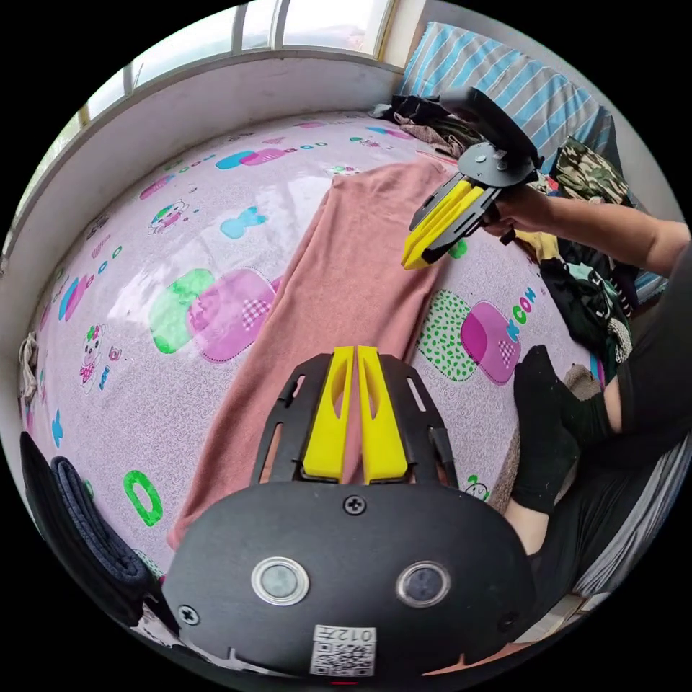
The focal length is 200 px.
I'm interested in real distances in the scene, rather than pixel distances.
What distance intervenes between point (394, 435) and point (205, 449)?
0.686ft

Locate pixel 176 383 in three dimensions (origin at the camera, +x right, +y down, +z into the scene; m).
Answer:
(-0.224, 0.044, 0.207)

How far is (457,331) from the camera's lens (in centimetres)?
27.8

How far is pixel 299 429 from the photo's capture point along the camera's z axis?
0.074 metres

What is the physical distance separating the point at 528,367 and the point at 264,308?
0.406 meters

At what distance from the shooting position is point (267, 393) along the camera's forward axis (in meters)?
0.209

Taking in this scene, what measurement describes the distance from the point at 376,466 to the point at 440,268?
34.1 centimetres

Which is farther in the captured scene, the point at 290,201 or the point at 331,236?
the point at 290,201

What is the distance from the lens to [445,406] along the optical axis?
239mm

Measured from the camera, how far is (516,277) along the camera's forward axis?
35.1 centimetres

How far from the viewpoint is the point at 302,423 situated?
7.6 centimetres

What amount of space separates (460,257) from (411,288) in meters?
0.180

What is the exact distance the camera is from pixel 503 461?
0.223 m

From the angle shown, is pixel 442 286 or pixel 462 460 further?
pixel 442 286

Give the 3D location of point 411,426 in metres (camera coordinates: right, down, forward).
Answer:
(0.025, 0.031, 0.076)

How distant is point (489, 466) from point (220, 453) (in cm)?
34.9

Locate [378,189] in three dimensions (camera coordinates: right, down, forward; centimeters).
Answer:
(6.2, -32.4, 33.4)

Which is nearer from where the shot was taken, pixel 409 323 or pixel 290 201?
pixel 409 323

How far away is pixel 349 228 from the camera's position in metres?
0.294

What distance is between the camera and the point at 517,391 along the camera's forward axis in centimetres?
24.8

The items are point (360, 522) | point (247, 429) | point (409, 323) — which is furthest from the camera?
point (409, 323)

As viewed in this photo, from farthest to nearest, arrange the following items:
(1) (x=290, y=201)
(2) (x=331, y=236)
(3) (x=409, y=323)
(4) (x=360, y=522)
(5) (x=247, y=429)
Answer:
(1) (x=290, y=201) > (2) (x=331, y=236) > (3) (x=409, y=323) > (5) (x=247, y=429) > (4) (x=360, y=522)

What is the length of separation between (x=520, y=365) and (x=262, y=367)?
0.391 m
